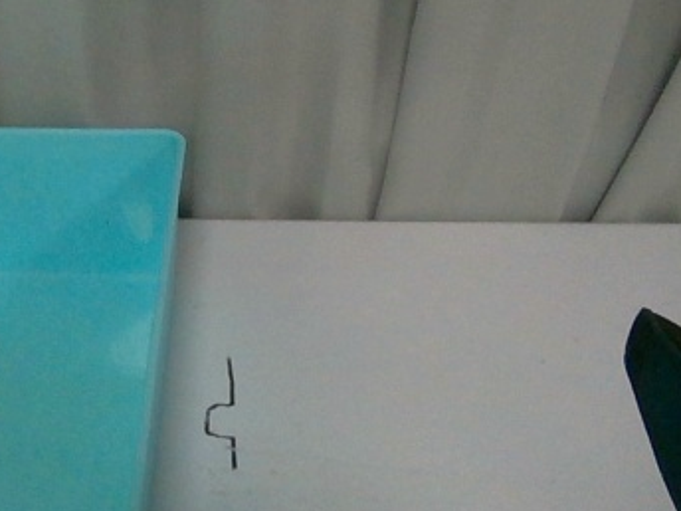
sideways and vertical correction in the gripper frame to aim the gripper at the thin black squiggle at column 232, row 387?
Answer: 4mm to the left, 252mm down
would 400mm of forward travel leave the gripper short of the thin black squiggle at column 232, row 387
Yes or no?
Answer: No
